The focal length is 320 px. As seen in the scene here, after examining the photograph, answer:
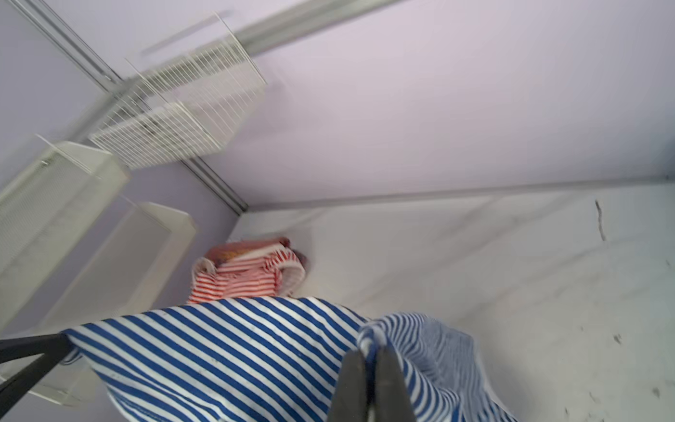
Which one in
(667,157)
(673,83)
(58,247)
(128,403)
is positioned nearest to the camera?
(128,403)

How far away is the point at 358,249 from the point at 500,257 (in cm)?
26.8

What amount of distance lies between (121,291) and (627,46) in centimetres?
89.7

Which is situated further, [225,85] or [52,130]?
[52,130]

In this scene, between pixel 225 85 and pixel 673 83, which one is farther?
pixel 225 85

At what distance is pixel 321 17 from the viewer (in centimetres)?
44.2

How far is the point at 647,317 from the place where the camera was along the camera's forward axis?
376mm

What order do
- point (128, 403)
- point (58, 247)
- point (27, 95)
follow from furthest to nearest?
point (27, 95), point (58, 247), point (128, 403)

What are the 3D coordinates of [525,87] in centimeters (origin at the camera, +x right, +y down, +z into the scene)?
(27.0, -16.5, 43.0)

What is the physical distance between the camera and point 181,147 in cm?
50.8

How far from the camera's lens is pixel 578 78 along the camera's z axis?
1.298 feet

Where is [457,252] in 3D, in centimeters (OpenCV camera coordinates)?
(20.9, 6.5, 55.2)

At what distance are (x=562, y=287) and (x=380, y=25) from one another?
431 millimetres

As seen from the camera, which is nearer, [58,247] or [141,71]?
[58,247]

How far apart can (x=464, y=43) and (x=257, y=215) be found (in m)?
0.661

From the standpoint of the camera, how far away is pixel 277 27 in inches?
18.81

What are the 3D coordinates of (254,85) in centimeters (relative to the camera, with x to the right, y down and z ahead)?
(-14.3, -20.9, 57.4)

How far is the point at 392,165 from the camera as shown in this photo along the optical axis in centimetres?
64.9

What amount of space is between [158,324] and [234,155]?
611mm

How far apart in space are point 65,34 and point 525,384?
3.119 ft

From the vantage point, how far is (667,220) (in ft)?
1.365

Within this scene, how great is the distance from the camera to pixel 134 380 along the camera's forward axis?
23.8 cm

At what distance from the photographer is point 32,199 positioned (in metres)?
0.621
